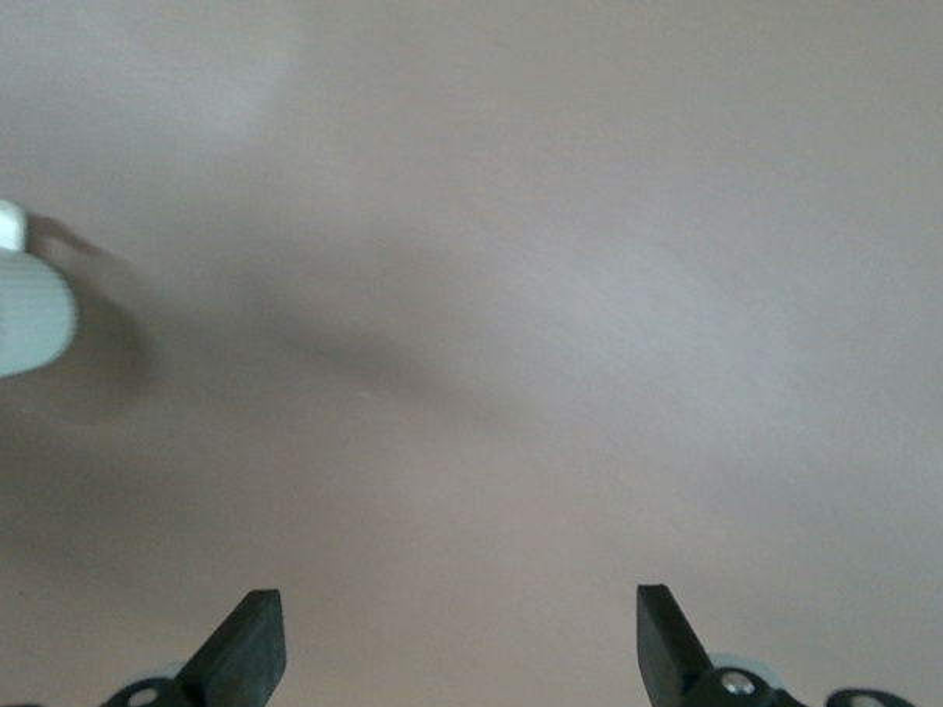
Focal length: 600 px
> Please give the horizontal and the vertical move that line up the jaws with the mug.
Just 0.260 m left and 0.085 m up.
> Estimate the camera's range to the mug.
Roughly 0.349 m from the viewpoint.
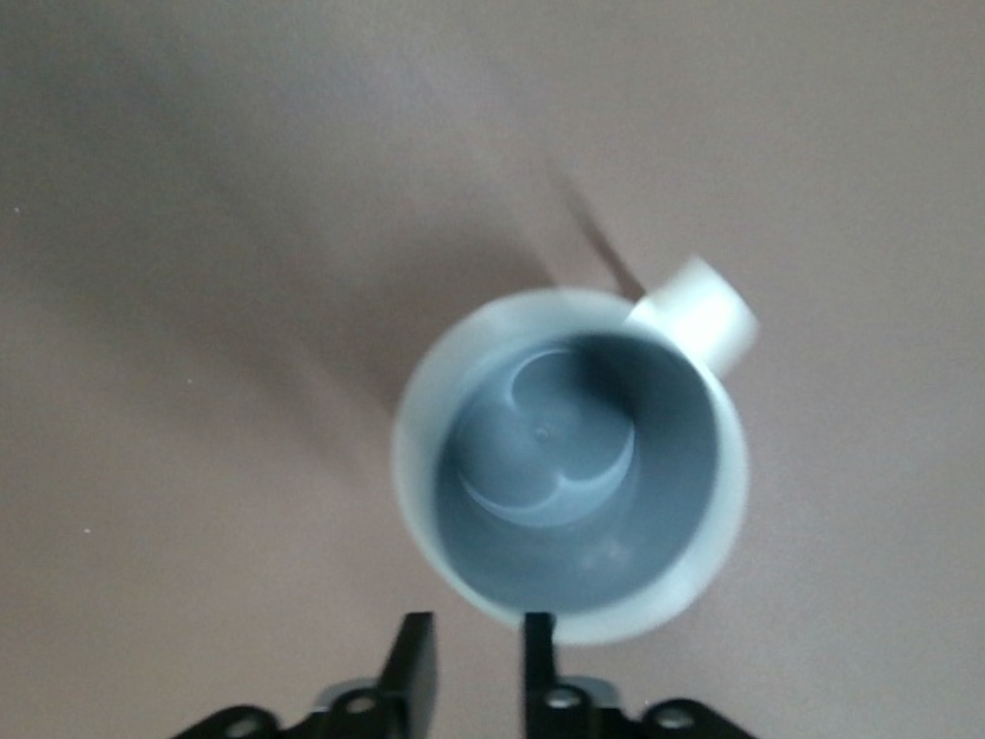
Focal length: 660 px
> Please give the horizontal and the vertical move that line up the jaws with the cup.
Just 0.030 m right and 0.030 m up.
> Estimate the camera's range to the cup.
Roughly 0.257 m from the viewpoint.
